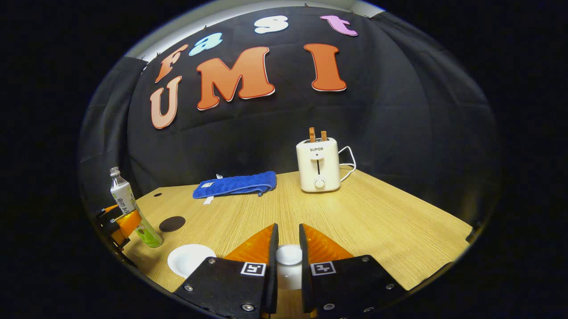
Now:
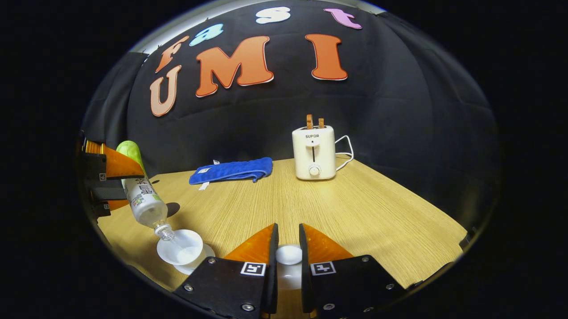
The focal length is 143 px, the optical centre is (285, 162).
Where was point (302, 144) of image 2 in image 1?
[307, 157]
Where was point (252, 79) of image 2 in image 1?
[254, 92]
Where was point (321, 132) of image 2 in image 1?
[325, 145]
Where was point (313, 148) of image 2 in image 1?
[317, 161]
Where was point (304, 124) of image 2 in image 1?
[307, 136]
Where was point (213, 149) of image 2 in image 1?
[216, 163]
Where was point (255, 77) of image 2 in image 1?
[256, 90]
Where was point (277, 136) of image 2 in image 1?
[280, 149]
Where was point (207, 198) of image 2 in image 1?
[213, 212]
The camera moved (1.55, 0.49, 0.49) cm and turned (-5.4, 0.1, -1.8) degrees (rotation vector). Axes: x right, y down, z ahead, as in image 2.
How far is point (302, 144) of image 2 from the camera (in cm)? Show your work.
Same point in image 1: (307, 157)
Lens distortion: small
Corrected for the turn = (307, 157) rotated by (5.4, -0.1, 1.8) degrees = (307, 144)
Parallax in x = 307 - 302 = 5 px, too small to triangulate
Depth ≈ 43.4 cm
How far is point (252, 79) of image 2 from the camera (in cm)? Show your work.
Same point in image 1: (254, 92)
Lens distortion: too large to triangulate
Depth ≈ 53.5 cm
